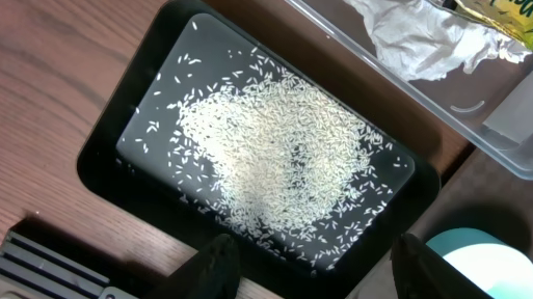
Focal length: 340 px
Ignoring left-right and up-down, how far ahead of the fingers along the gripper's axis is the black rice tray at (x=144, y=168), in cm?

roughly 20.2 cm

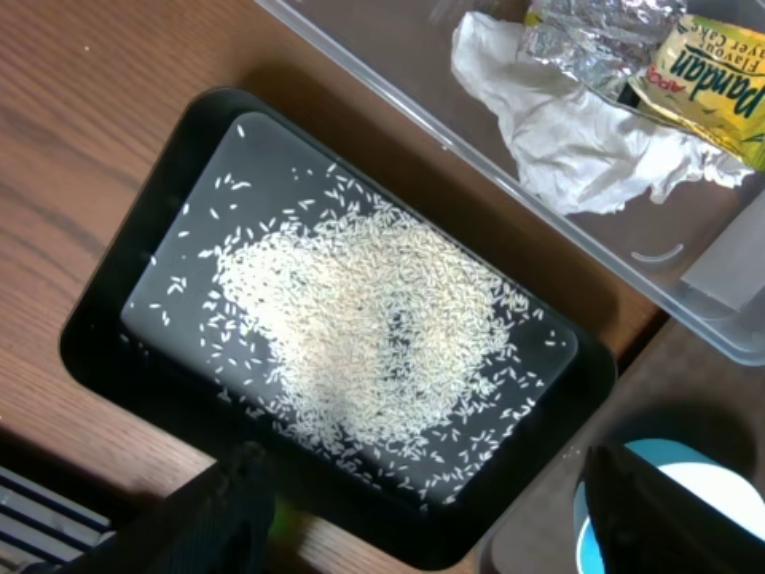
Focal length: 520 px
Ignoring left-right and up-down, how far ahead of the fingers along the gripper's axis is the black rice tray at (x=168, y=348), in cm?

roughly 20.0 cm

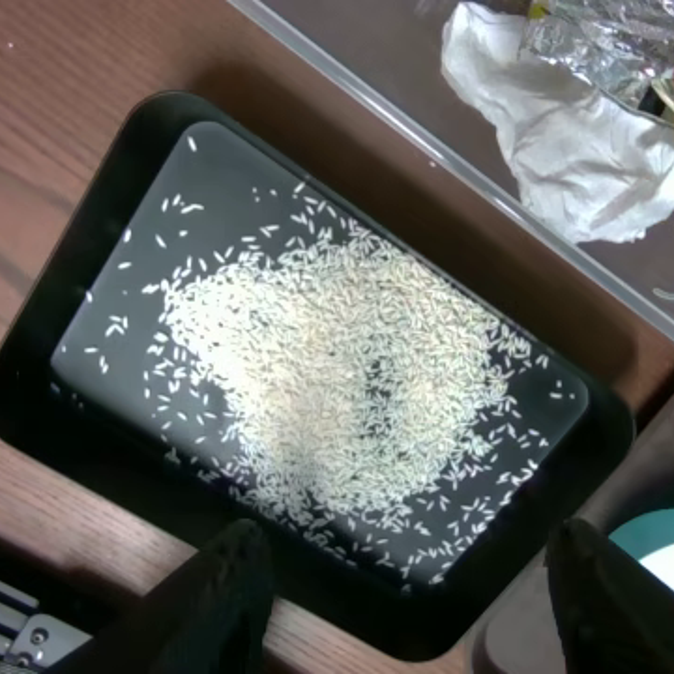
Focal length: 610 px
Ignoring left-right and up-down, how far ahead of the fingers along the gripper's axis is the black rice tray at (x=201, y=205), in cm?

roughly 21.9 cm

